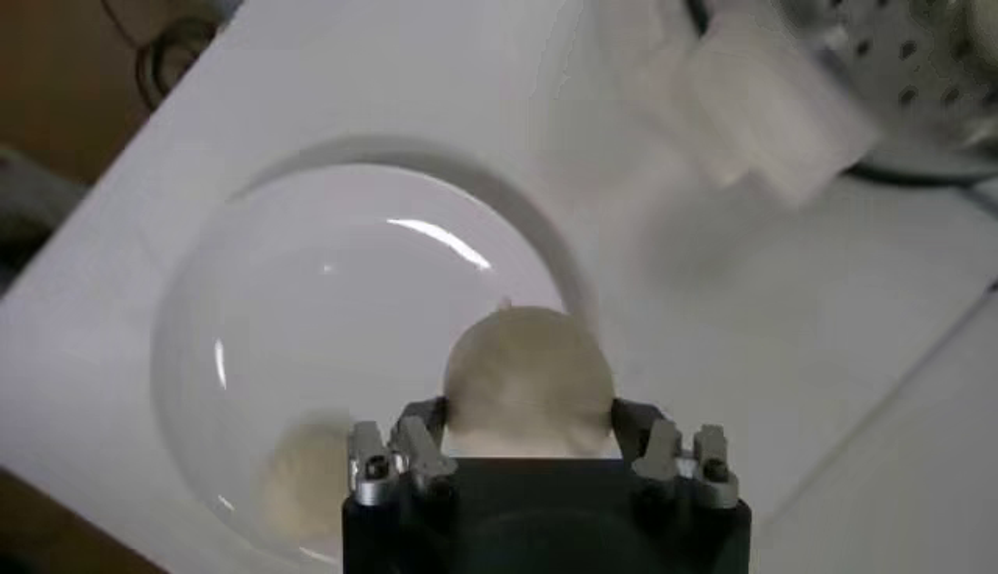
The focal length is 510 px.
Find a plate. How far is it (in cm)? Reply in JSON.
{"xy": [345, 270], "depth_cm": 38.6}
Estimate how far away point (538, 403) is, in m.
0.221
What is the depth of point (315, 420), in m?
0.406
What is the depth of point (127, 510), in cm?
40.9
